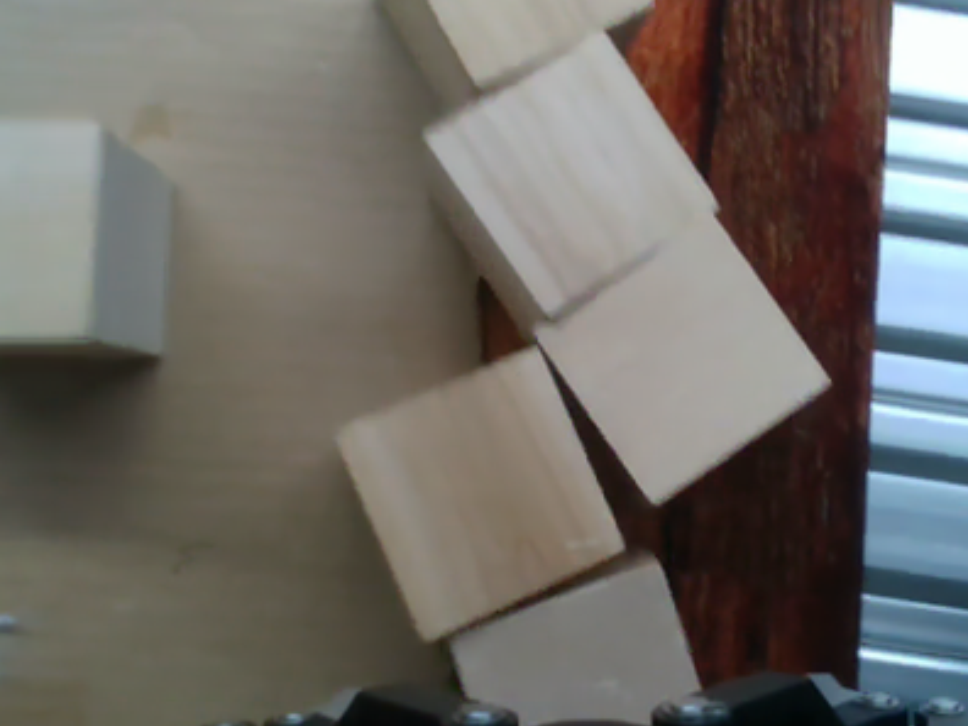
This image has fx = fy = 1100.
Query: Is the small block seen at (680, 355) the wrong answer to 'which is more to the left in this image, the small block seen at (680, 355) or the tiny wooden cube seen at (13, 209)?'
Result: yes
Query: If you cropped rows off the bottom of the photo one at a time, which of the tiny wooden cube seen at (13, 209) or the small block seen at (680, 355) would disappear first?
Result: the small block
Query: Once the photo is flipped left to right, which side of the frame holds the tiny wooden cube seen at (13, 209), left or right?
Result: right
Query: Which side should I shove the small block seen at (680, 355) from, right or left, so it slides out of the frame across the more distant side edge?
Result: right
